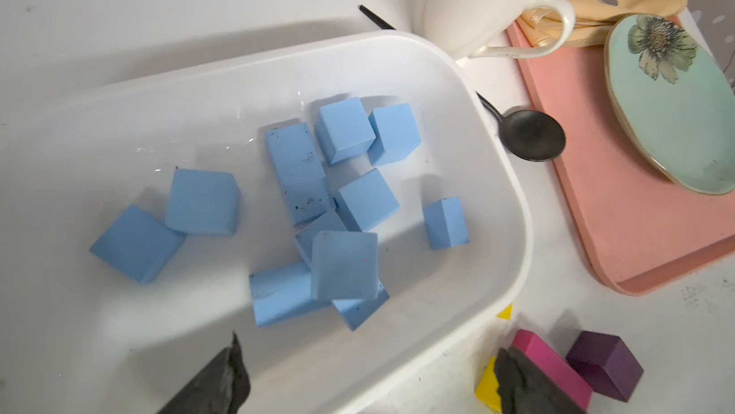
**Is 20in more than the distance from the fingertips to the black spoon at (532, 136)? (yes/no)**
yes

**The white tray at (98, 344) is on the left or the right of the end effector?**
Confirmed: left.

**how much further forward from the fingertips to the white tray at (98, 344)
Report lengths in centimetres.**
4.2cm from the fingertips.

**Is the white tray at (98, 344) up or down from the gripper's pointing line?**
You'd move down.

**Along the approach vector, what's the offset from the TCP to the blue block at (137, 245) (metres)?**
Approx. 0.071m.

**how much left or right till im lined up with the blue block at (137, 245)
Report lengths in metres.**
Probably 0.124m to the left.

